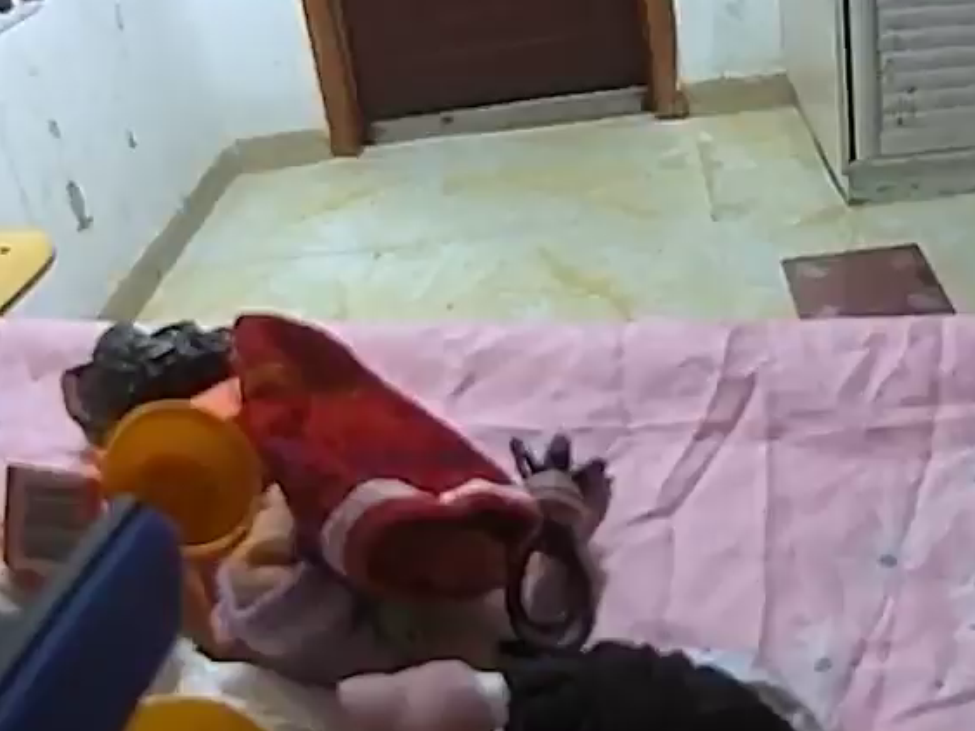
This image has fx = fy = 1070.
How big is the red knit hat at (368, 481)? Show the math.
Real size ≈ 7.9 cm
Edges: (240, 384), (505, 585)
Apparent size = √((505 - 240)² + (585 - 384)²) = 333 px
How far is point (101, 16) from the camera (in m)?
2.04
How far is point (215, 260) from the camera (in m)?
2.26
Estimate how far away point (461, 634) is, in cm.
24.9
